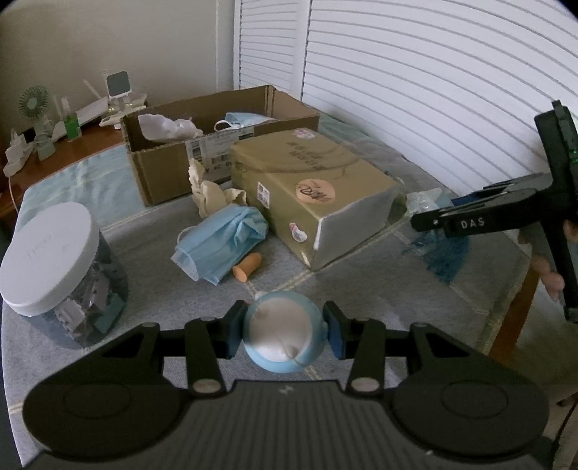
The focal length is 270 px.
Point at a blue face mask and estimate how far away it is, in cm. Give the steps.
Position in the image: (224, 239)
Edges: (202, 221), (239, 261)
Size in pixels = √((239 − 202)² + (261 − 221)²) = 54 px
True size ≈ 4.3 cm
Distance = focal length × true size ÷ size in pixels = 270 × 4.3 ÷ 54 = 21.5 cm
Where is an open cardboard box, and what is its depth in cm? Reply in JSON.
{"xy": [163, 174], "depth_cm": 24.3}
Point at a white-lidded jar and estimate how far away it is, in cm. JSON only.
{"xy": [54, 260], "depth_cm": 12.5}
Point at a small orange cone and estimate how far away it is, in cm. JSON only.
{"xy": [247, 268], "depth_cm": 20.6}
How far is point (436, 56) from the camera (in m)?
0.26
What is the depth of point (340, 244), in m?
0.21
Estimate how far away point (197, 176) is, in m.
0.25
